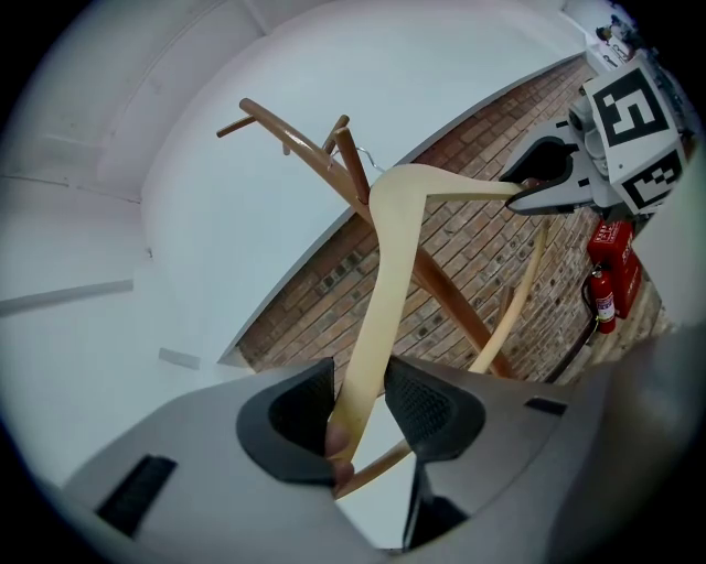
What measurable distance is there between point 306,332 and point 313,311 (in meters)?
0.11

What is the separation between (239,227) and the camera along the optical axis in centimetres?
55.8

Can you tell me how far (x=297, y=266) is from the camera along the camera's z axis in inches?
22.54

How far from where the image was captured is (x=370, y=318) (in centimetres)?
9.8

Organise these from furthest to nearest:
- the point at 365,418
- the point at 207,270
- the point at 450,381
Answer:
the point at 207,270 → the point at 365,418 → the point at 450,381

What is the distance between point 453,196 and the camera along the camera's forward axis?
0.414 feet

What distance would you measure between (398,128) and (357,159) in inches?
19.28

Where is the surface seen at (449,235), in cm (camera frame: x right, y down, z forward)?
(35.0, -16.8, 56.3)

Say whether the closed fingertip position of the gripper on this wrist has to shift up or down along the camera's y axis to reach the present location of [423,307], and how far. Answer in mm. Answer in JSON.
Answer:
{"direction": "down", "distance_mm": 53}

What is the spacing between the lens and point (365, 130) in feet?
1.47

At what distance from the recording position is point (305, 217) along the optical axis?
0.51 m

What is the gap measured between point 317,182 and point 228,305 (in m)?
0.61

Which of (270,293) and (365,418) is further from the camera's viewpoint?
(270,293)

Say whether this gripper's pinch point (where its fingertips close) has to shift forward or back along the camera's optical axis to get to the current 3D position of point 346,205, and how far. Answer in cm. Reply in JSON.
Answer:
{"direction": "forward", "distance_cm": 37.6}

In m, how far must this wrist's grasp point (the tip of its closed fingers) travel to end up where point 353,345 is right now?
0.61

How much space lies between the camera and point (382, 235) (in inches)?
4.35

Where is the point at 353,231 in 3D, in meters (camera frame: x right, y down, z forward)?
(-0.008, -0.186, 0.626)

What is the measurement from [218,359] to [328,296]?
0.69 m

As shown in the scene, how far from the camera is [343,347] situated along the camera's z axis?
685mm

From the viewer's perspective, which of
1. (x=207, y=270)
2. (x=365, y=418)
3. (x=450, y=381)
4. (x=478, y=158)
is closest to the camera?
(x=450, y=381)

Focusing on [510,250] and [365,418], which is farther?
[510,250]

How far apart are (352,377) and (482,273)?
0.68 m

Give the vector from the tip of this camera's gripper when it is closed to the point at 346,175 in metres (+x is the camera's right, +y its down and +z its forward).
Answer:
(-0.019, -0.190, 0.087)

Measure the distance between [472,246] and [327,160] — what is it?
59.5 cm

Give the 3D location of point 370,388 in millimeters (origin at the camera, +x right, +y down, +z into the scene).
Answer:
(8, 63, 87)

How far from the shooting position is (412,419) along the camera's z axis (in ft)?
0.22

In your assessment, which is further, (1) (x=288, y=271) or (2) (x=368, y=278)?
(2) (x=368, y=278)
